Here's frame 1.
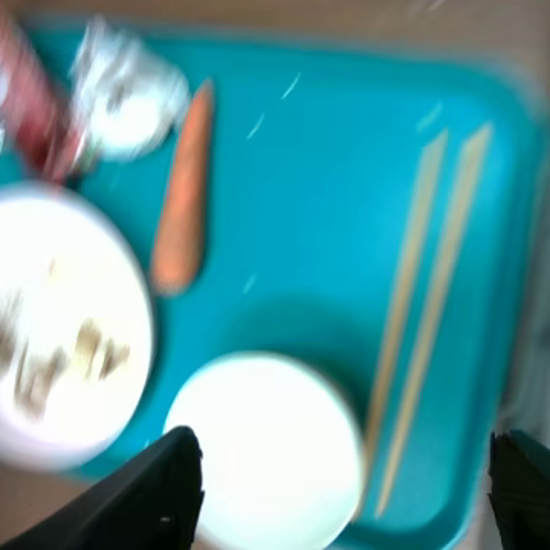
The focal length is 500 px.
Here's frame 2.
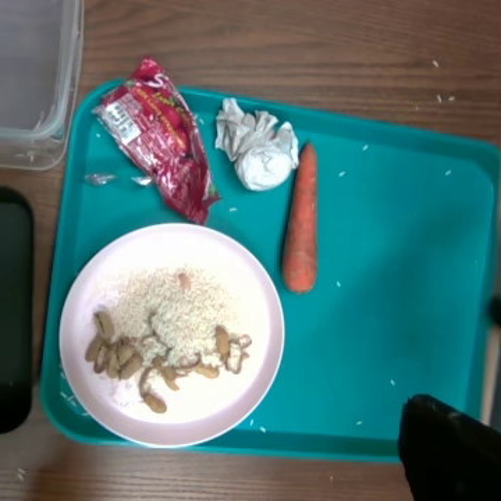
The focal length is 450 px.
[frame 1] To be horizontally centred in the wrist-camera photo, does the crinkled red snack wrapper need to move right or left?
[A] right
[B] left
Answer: A
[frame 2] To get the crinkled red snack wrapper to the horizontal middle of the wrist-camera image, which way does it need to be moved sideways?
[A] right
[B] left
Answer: A
